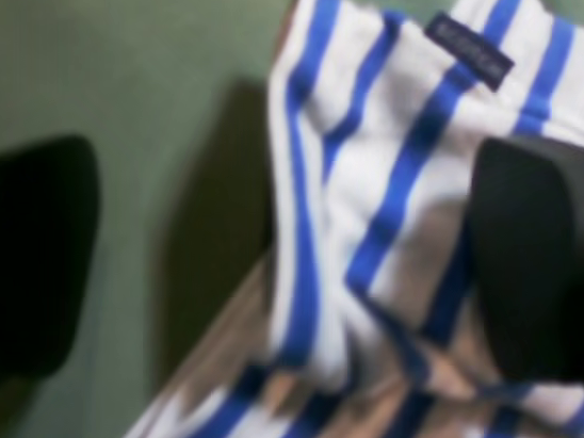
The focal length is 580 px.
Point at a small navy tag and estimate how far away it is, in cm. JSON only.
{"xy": [461, 42], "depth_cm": 12.0}
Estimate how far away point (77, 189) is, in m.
0.096
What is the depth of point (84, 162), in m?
0.099
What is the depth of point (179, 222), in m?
0.135
